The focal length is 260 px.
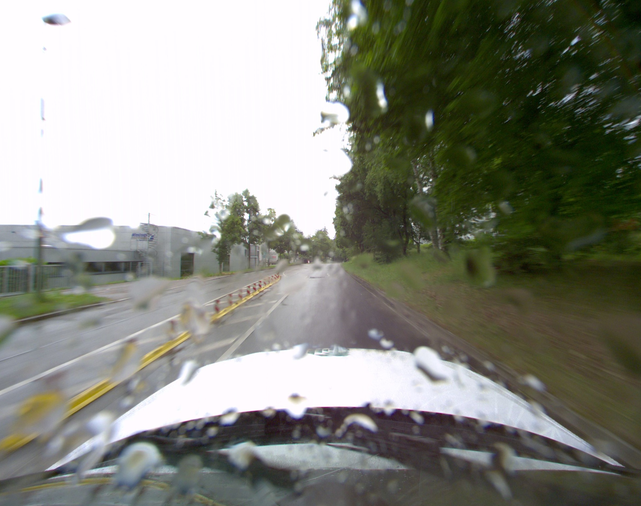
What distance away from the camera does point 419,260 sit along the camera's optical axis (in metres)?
16.0

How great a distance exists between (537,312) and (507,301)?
972 millimetres

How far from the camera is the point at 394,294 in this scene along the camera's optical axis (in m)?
8.60

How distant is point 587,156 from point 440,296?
4367 millimetres

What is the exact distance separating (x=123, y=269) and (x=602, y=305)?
30.6 meters

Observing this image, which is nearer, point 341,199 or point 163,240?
point 341,199

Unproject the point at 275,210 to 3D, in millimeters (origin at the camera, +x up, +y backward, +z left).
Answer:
(6672, -40555, 7058)

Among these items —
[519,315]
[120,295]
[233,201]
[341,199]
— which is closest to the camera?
[519,315]

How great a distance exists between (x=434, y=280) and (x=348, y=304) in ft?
12.9

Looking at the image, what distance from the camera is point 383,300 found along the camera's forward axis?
27.9ft

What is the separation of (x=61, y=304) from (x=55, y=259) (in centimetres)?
1534

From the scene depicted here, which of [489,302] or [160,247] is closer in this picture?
[489,302]

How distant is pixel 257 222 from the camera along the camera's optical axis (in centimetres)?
2979

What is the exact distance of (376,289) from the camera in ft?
35.0

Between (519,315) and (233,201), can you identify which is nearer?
(519,315)

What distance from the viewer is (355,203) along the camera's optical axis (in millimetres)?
24242

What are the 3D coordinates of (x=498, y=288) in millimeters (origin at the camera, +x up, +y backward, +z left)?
(-919, -6692, -4742)

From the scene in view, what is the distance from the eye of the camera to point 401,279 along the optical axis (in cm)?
1175

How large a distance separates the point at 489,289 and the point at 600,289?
6.74 ft

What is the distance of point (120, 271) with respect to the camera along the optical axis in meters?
24.0

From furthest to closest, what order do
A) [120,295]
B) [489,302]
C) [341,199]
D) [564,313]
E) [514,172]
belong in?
[341,199]
[120,295]
[514,172]
[489,302]
[564,313]

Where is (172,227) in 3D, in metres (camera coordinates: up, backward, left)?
(2.67, -27.30, 15.51)

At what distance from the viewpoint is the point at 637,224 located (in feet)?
110
